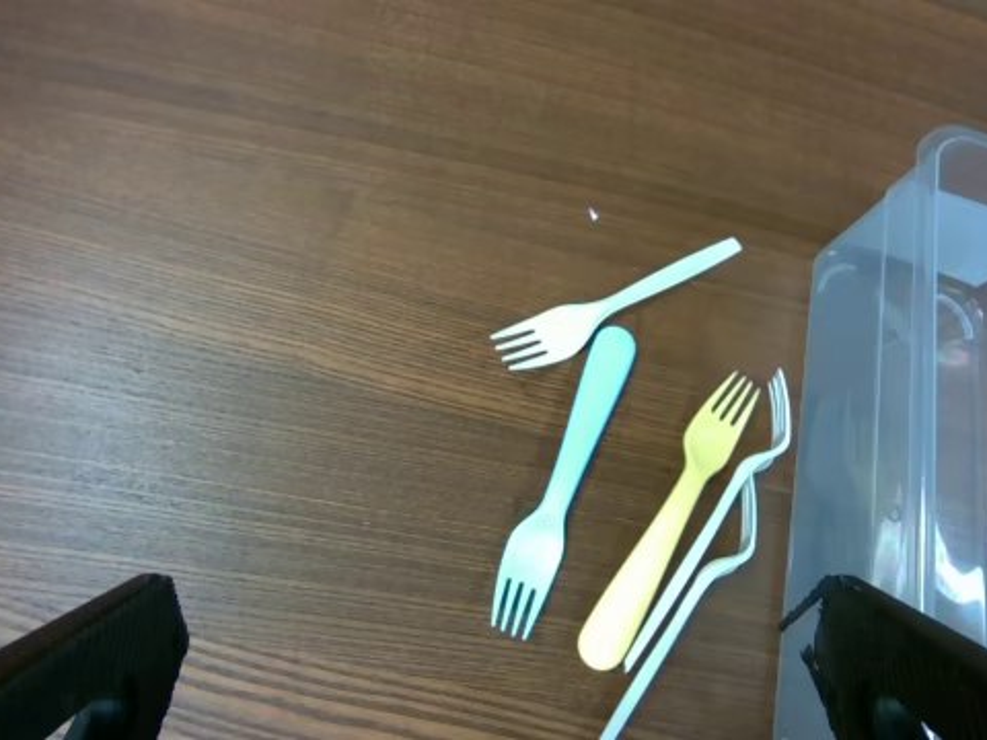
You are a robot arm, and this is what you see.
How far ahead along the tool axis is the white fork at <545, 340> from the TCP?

24.0 centimetres.

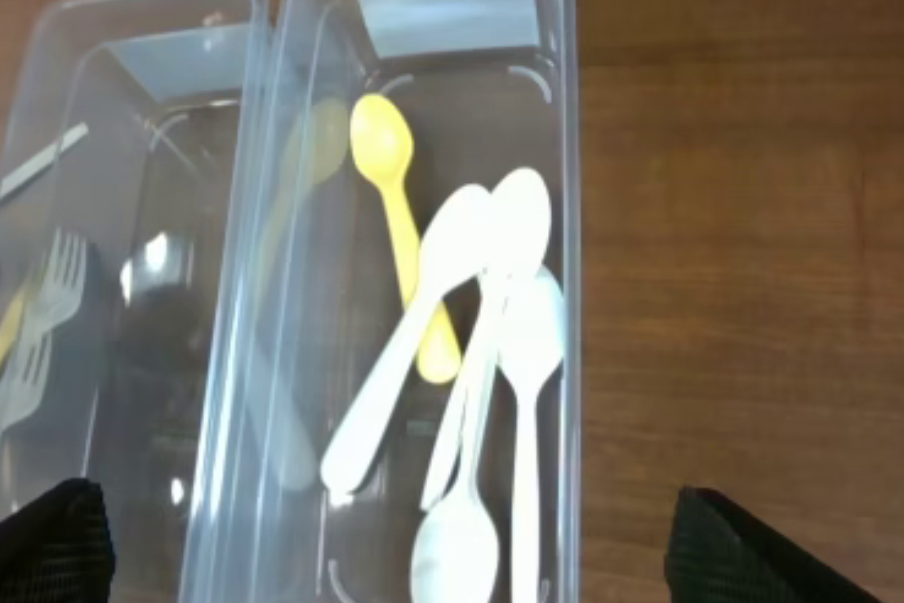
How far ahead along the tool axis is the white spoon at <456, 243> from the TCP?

27.5 centimetres.

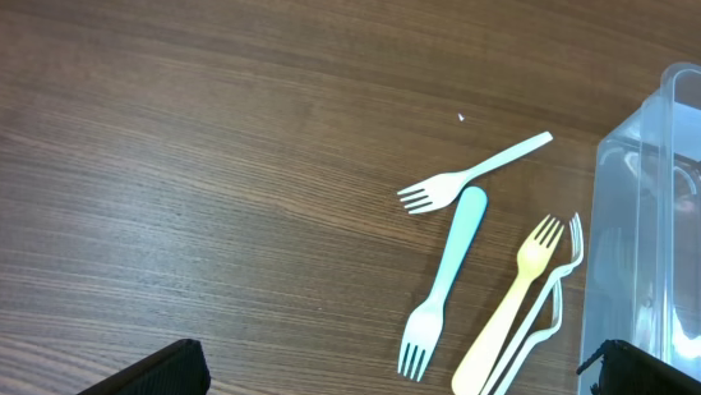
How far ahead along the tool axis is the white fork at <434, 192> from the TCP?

24.2 centimetres.

